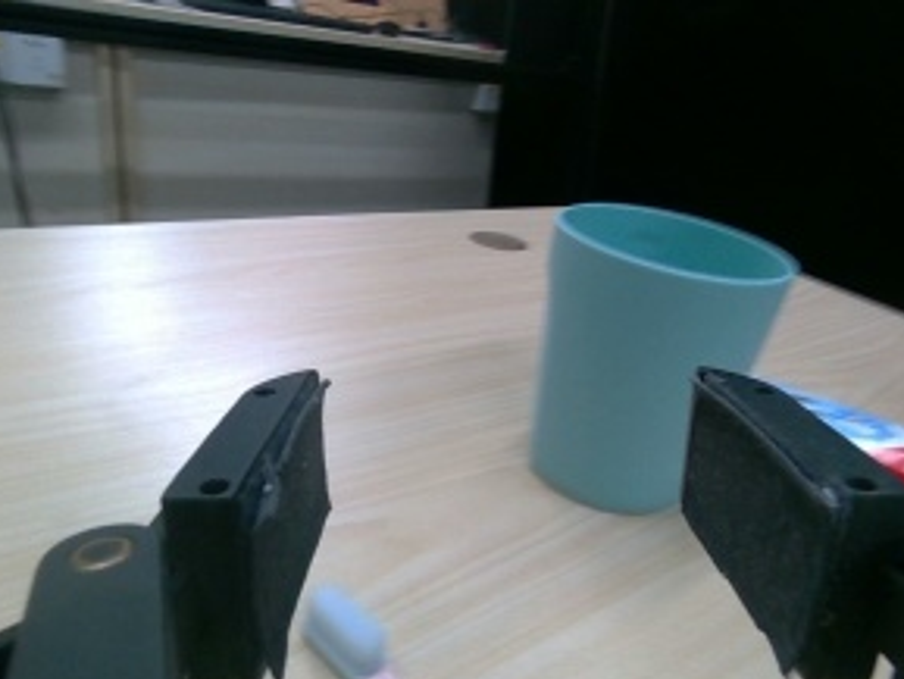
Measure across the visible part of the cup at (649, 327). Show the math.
True span ≈ 12.5 cm
Edges: (590, 505), (686, 217)
Apparent span = √((686 - 590)² + (505 - 217)²) = 304 px
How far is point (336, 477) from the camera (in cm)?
25.7
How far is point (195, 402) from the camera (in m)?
0.288
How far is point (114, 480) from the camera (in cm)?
23.8
